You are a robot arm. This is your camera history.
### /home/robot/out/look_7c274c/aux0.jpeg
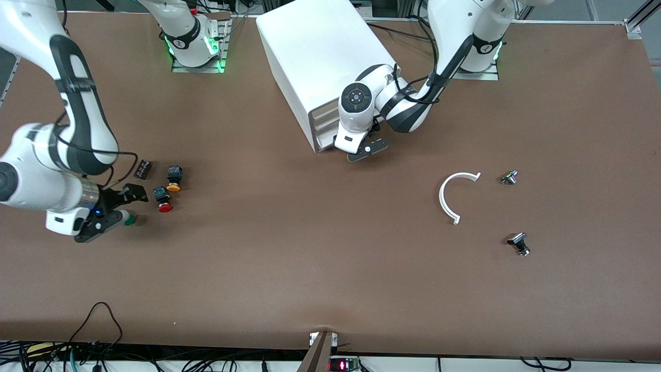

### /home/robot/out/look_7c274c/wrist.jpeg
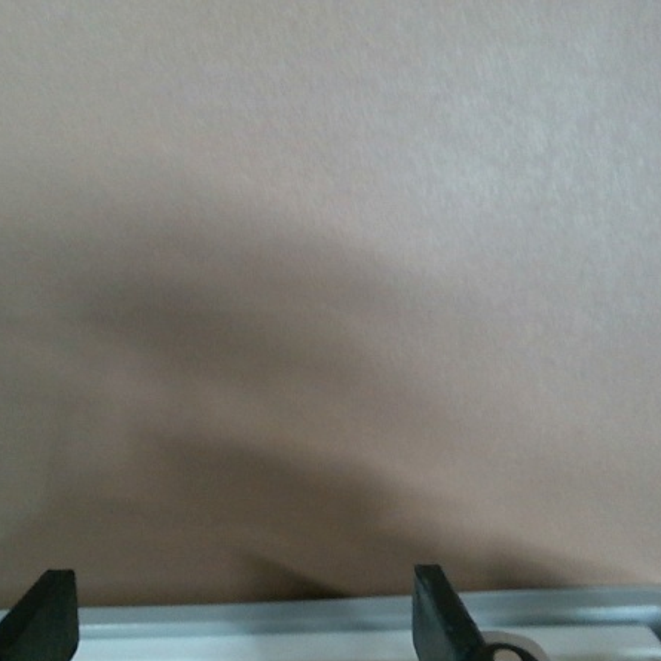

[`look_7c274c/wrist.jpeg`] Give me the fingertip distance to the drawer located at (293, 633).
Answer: 0.040 metres
